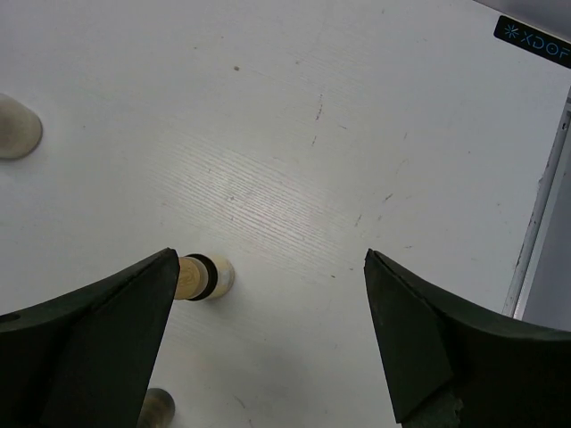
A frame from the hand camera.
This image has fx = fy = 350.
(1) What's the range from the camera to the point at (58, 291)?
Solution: approximately 14.3 inches
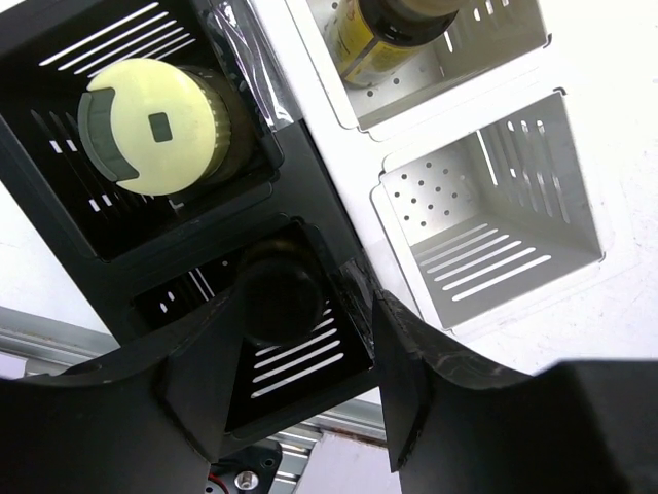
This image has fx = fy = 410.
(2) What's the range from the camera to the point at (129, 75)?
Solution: approximately 5.3 inches
